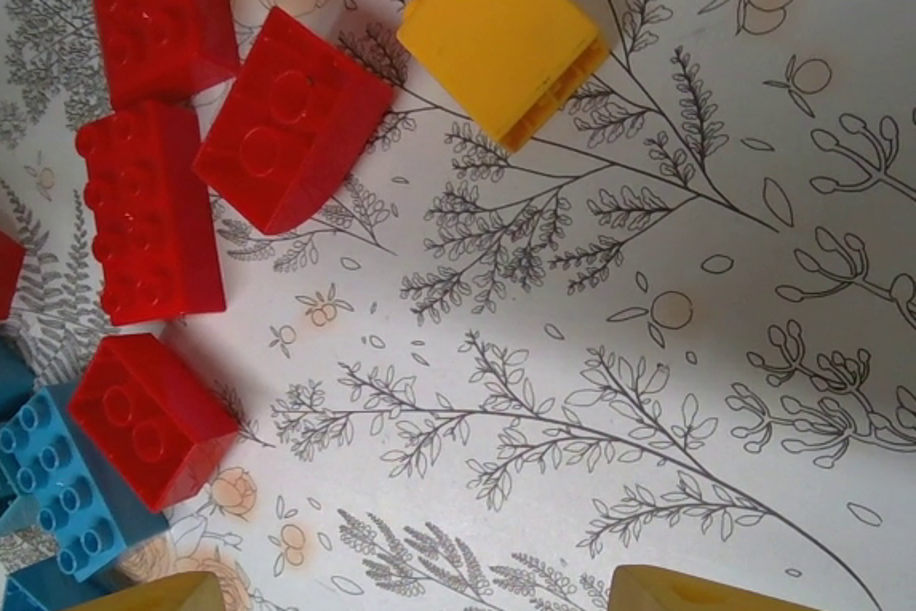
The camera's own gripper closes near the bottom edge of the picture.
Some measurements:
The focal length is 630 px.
The side offset from the fingertips to the yellow lego located at (504, 48) works out to 0.021 meters right.
The gripper's remaining advance to be level with the yellow lego located at (504, 48) is 0.085 meters.
From the hand camera's perspective, the yellow lego located at (504, 48) is offset from the gripper centerline by 0.076 meters up.
